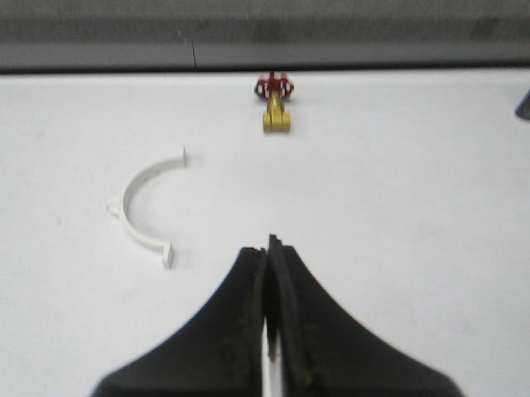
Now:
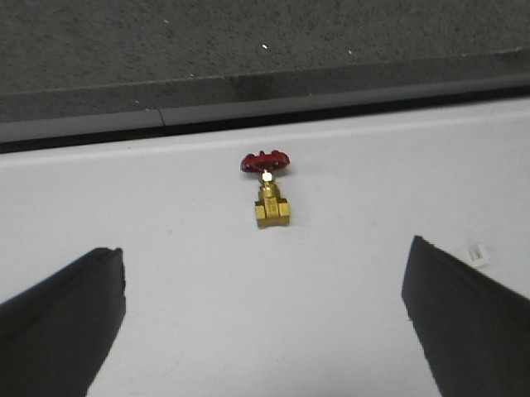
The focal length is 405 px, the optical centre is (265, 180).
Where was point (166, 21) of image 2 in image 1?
out of view
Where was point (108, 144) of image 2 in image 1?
[150, 77]
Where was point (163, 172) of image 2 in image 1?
[191, 98]
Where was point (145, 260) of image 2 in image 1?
[171, 153]
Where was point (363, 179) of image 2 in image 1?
[354, 114]
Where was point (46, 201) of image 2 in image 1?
[97, 109]
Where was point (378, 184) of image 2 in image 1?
[366, 118]
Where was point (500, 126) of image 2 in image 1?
[471, 87]
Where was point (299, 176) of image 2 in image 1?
[301, 108]
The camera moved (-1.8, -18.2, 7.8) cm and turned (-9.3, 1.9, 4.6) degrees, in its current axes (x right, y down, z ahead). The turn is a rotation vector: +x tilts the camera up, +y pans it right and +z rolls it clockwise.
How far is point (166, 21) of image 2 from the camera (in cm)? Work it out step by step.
Match in image 1: out of view, so can't triangulate
Estimated depth ≈ 42.0 cm
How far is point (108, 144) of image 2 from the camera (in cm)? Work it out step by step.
Match in image 1: (150, 77)
Lens distortion: small
Without the rotation = (150, 77) rotated by (9.3, -1.9, -4.6) degrees = (117, 13)
Shift in y = 13 - 144 = -131 px
Pixels from centre = 13 - 180 = -167 px
Depth = (focal length · move down - pixels from centre · move ahead) / shift = (405 · (-18.2) - (-167) · 7.8) / (-131) = (-7371 - (-1302.6)) / (-131) = -6068.4 / (-131) = 46.3 cm
